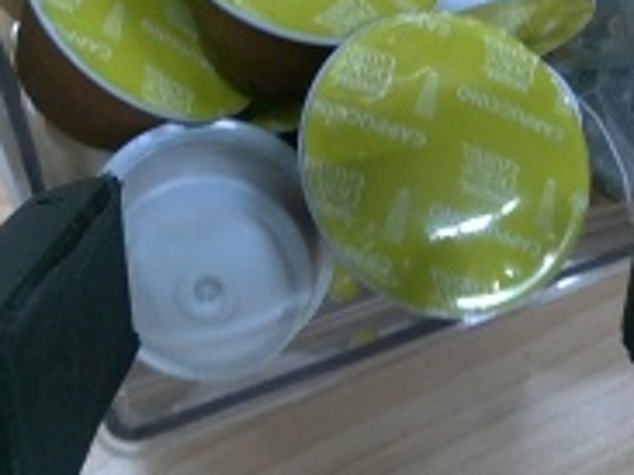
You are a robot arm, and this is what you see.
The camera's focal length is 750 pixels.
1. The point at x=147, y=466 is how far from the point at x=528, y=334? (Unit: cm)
10.9 cm.
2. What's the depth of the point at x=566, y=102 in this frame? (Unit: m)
0.135 m.
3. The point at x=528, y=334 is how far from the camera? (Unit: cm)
21.3 cm.
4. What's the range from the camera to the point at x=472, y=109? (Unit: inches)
5.0 in.
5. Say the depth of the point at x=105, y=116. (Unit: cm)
14.5 cm.
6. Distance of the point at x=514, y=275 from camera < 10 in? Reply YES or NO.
YES.
